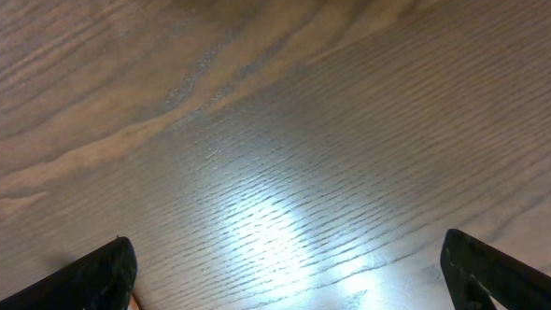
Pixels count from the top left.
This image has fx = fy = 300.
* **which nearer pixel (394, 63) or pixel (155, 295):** Pixel (394, 63)
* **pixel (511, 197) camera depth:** 0.215 meters
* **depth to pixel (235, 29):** 0.193 meters
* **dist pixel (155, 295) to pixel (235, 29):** 0.219 meters
